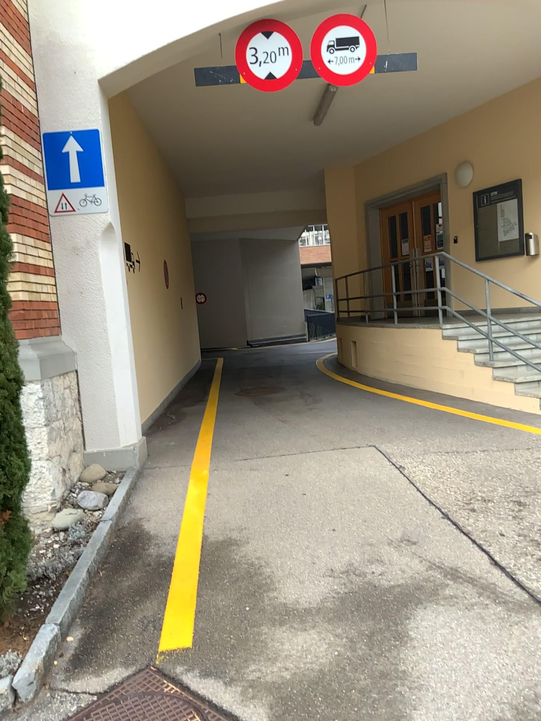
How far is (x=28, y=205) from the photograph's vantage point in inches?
178

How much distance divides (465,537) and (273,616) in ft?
4.30

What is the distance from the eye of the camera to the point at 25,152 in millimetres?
4383

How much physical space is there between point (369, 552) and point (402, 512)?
60cm

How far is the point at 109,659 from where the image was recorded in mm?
2707

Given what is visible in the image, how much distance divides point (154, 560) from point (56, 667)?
100 centimetres

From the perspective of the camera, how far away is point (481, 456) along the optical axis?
4930 millimetres

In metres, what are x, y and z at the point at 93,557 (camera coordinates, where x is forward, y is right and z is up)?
(3.63, -1.07, -1.24)

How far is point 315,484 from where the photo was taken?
4.67 metres

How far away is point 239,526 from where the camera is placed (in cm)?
401

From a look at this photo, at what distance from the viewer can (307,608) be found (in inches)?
117

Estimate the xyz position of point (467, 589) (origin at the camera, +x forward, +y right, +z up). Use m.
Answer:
(2.99, 0.99, -1.18)

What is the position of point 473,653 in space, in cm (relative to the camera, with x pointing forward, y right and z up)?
(250, 85, -125)

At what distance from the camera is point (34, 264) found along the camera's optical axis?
4.61 m

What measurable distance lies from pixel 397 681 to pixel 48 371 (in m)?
3.50

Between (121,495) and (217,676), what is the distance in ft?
7.50

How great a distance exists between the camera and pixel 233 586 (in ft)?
10.7
